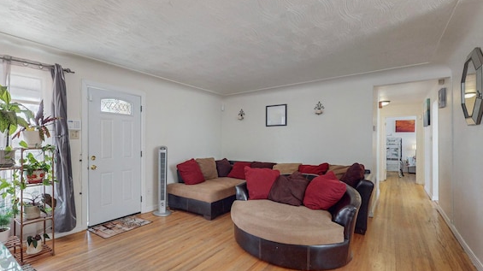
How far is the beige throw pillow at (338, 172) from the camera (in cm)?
403.3
